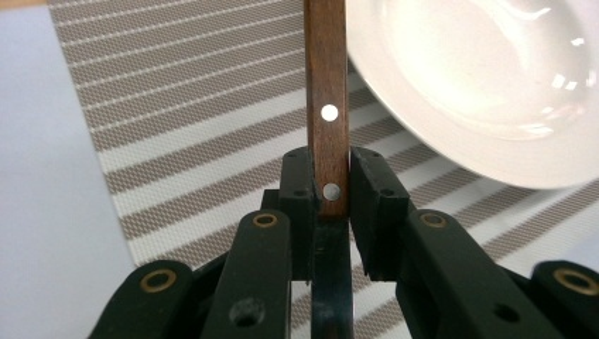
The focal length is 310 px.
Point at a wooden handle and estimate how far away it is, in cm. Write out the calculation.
Pixel: (318, 74)
Edge pixels: (306, 109), (346, 108)
Apparent span = sqrt((346 - 306)**2 + (109 - 108)**2) = 40 px
Real span ~ 1.3 cm
Distance = focal length * real span / apparent span = 310 * 1.3 / 40 = 10.1 cm
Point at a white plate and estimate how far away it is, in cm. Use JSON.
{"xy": [476, 67], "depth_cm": 20.7}
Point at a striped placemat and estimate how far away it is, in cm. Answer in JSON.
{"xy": [185, 67], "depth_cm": 17.1}
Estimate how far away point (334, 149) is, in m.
0.098
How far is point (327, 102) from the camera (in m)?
0.096
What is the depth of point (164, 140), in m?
0.157
